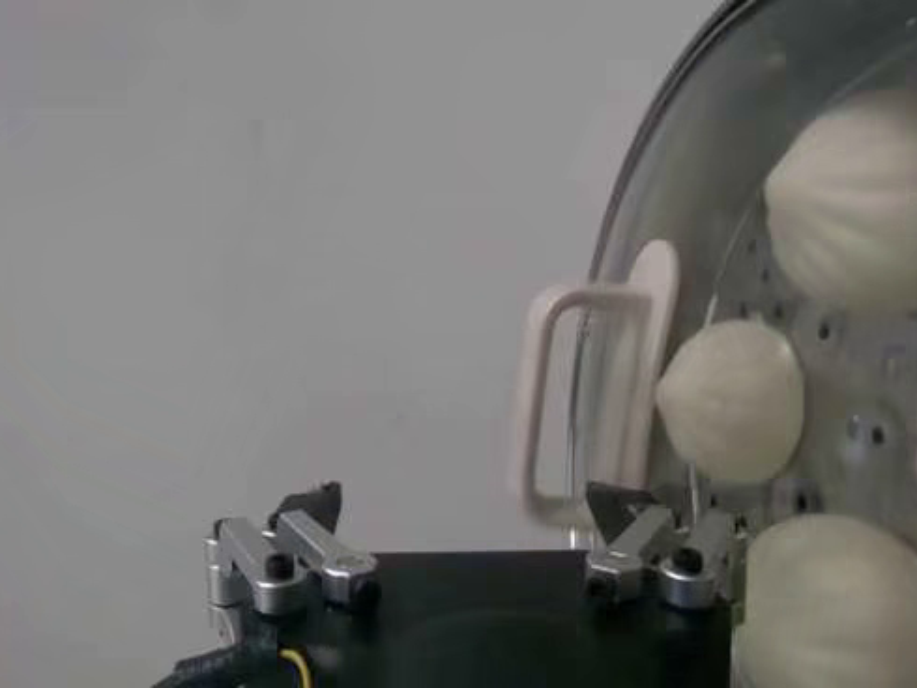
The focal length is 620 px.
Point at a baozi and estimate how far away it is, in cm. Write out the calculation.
Location: (732, 397)
Edge pixels: (729, 320), (729, 483)
Span in pixels = 483 - 320 = 163 px
Real span ≈ 7.7 cm
Depth = focal length * real span / span in pixels = 620 * 7.7 / 163 = 29.3 cm
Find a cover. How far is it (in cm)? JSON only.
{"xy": [652, 171], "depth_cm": 30.7}
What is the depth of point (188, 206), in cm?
50.8
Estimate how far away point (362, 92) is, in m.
0.516
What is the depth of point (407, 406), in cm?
52.3
